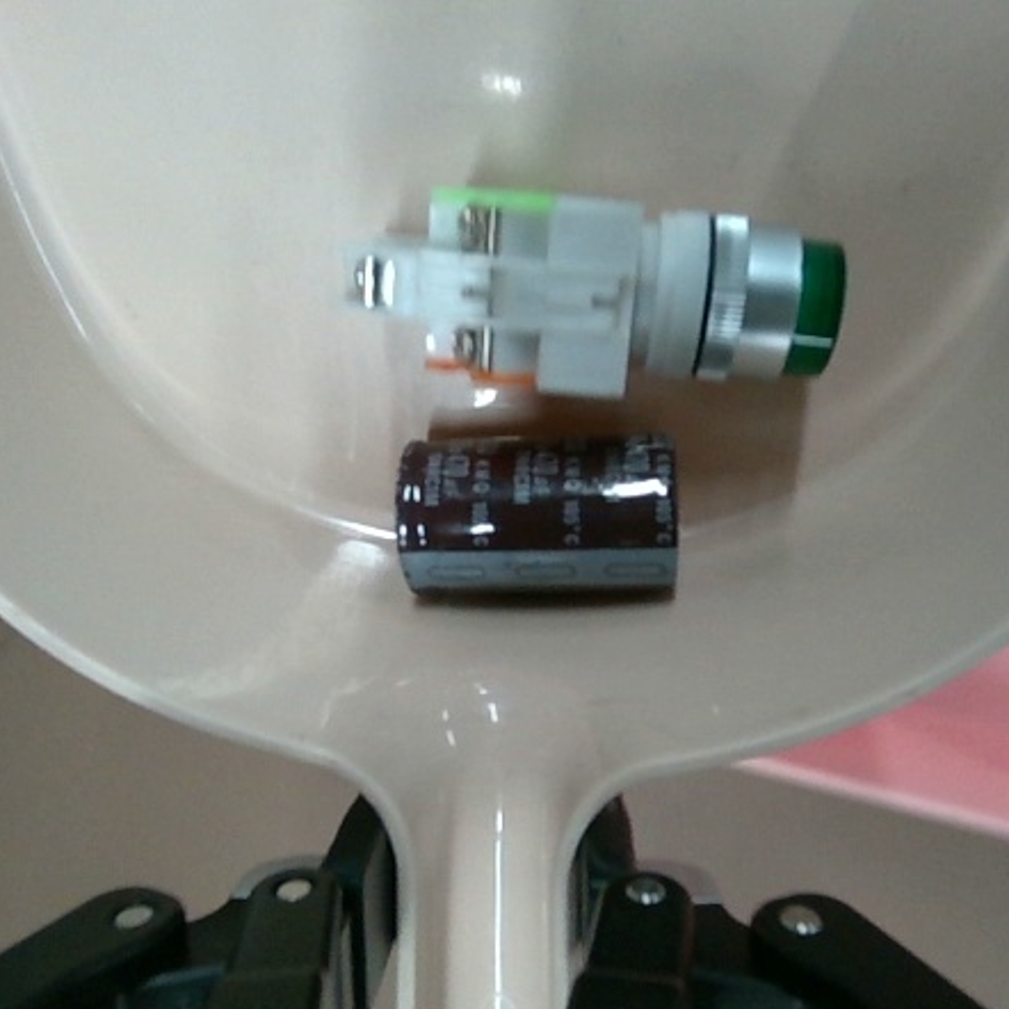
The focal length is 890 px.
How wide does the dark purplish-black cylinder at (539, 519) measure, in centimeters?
3.0 cm.
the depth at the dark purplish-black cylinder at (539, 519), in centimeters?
17.2 cm.
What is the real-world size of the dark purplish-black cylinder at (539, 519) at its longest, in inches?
2.2 in.
